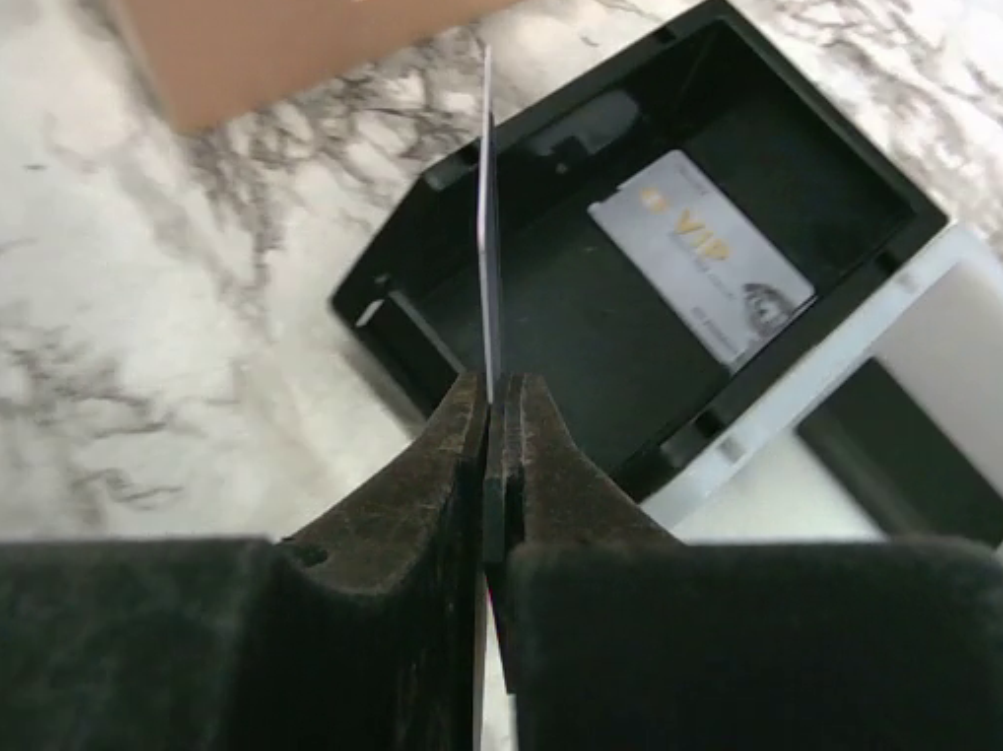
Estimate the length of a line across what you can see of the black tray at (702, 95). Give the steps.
Real size ≈ 11.8 cm
Opposite edges: (548, 99), (793, 364)
Size in the image = sqrt((793 - 548)^2 + (364 - 99)^2) = 361 px
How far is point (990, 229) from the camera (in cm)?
39.6
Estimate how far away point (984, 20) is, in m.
0.452
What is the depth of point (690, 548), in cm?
3.4
